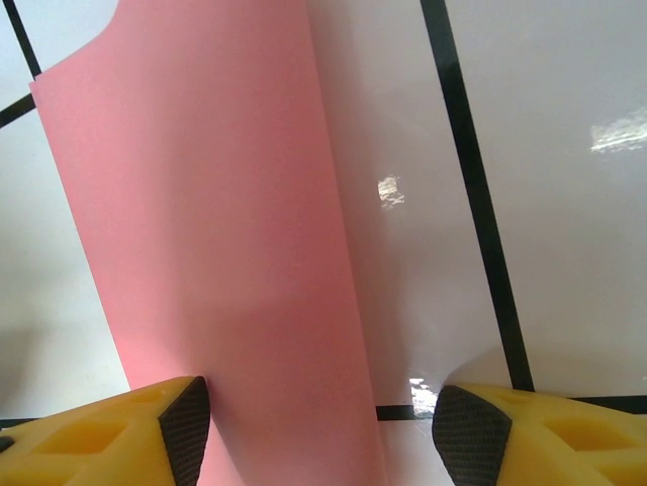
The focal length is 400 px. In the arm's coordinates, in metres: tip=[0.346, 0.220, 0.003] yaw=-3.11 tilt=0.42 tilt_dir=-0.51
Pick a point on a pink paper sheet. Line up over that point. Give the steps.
Pink paper sheet: at (185, 124)
Spot straight below the gripper: (332, 394)
Gap right in the image ≈ -0.029 m
Gap up in the image ≈ 0.061 m
Image right, in the arm's axes = (cos(yaw), sin(yaw)) = (cos(-3.11), sin(-3.11)) = (-1.000, -0.032)
Image up, in the arm's axes = (-sin(yaw), cos(yaw)) = (0.032, -1.000)
Move = gap right × image right + gap up × image up = -0.029 × (-1.000, -0.032) + 0.061 × (0.032, -1.000) = (0.031, -0.060) m
Target = tip + move = (0.346, 0.220) + (0.031, -0.060) = (0.377, 0.160) m
Length of the move = √(0.031² + (-0.060)²) = 0.068 m
Already lined up (within 0.02 m)? 0.068 ≥ 0.02, so no
